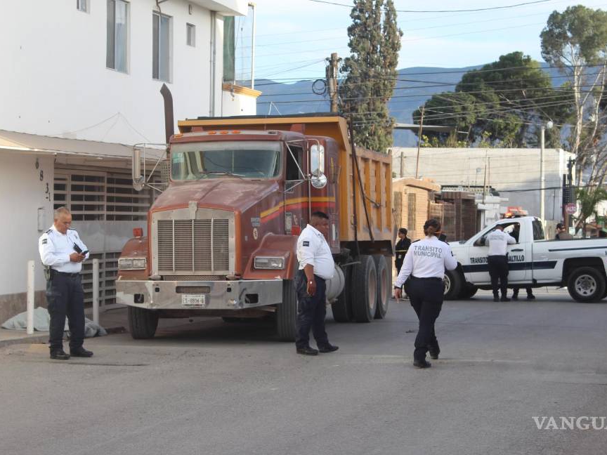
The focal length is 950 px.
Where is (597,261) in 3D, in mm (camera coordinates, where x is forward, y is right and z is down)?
(22092, 6848, 794)

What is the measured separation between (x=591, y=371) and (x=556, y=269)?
37.5 ft

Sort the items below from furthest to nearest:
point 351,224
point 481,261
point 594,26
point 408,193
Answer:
point 594,26, point 408,193, point 481,261, point 351,224

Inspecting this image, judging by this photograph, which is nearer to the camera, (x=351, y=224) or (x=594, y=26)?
(x=351, y=224)

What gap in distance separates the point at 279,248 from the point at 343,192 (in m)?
2.97

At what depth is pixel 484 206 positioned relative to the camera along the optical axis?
4573cm

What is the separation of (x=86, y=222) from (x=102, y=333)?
341 centimetres

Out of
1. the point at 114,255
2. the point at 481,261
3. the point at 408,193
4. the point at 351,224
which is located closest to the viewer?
the point at 351,224

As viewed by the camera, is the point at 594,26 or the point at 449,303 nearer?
the point at 449,303

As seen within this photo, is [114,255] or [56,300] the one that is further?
[114,255]

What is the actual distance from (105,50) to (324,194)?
6.47 metres

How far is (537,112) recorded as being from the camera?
66.4 metres

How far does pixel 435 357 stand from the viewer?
11711 mm

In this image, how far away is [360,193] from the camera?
16.8m

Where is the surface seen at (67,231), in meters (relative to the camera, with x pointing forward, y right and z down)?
(12.48, -3.08, 0.05)

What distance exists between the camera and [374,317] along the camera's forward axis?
18035 millimetres

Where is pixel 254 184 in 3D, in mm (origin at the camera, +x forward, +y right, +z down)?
(13898, -713, -631)

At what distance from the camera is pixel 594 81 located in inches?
2483

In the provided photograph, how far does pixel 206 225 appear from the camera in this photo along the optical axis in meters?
13.0

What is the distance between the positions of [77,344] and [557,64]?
192 feet

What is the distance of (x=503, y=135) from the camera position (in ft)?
229

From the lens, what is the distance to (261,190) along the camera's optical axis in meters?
13.7

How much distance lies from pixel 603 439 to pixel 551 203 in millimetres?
57576
